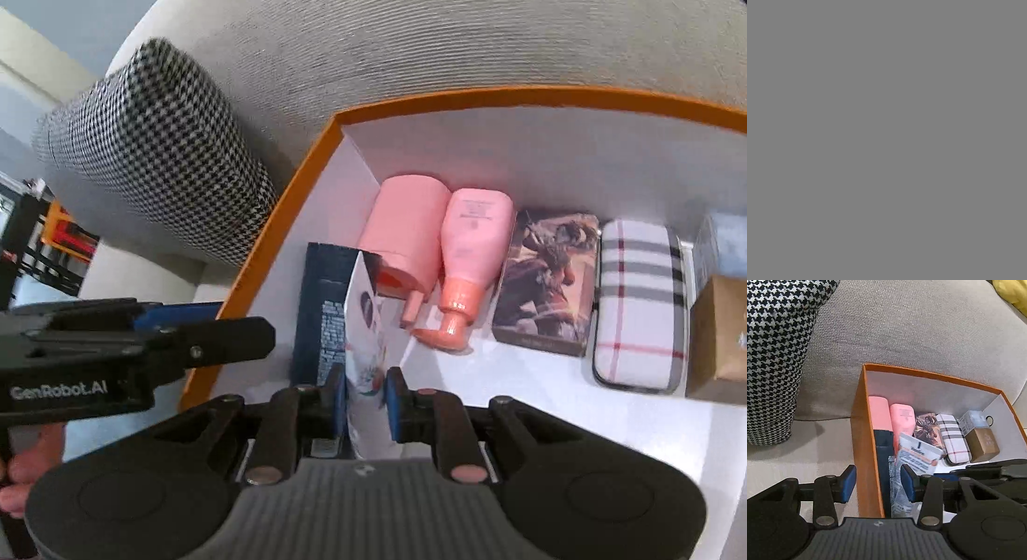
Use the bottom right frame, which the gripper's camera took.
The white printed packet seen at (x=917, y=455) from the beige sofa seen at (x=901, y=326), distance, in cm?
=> 15.9 cm
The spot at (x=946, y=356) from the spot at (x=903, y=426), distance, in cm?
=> 13.0 cm
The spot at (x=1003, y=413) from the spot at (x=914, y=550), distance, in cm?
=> 35.5 cm
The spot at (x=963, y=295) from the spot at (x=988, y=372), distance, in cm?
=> 15.7 cm
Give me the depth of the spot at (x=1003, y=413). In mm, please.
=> 310 mm
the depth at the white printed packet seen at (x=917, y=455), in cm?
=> 18.1 cm
